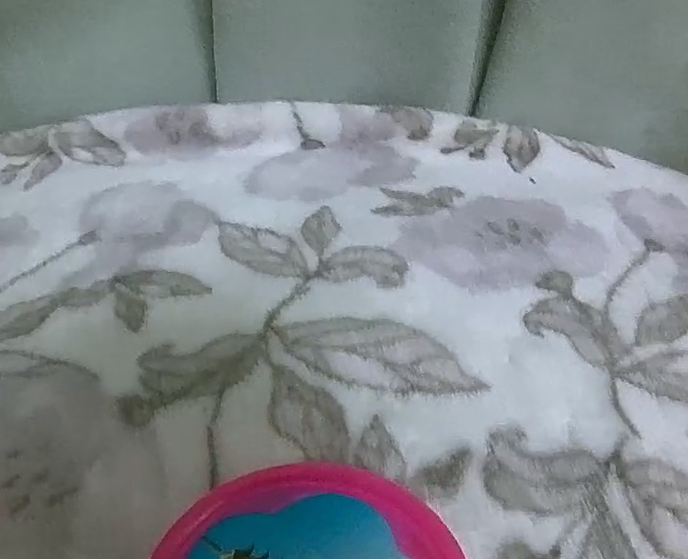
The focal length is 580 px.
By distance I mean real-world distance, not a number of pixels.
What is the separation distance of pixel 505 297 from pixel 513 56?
0.110 meters

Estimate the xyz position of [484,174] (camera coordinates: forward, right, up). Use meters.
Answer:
(0.218, 0.053, 0.042)

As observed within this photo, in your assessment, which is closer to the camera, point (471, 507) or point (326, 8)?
point (471, 507)

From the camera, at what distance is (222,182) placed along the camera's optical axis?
0.214 metres

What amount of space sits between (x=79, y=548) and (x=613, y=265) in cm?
17.6

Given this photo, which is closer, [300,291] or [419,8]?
[300,291]

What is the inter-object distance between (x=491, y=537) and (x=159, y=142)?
0.664 feet

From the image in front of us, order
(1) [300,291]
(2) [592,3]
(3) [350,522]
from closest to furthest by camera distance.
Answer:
(3) [350,522] → (1) [300,291] → (2) [592,3]

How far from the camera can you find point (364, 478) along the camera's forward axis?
0.114m

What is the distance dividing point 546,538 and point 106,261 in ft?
0.503

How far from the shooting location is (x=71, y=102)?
24.9 centimetres

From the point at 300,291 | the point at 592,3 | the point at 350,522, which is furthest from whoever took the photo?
the point at 592,3

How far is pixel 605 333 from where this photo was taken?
156mm

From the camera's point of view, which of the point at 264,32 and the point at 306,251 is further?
the point at 264,32

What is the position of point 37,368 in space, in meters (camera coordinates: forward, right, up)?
(0.146, -0.086, -0.021)

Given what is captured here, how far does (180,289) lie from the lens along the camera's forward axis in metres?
0.168

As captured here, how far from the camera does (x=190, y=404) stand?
135 millimetres

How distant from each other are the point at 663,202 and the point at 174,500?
0.214 m

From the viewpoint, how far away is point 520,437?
129mm

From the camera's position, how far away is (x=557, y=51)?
210 millimetres

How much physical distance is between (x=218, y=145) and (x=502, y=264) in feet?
0.407

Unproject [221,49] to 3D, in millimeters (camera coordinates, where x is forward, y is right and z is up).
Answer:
(225, -47, 98)

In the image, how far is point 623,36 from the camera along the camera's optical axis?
0.199 meters
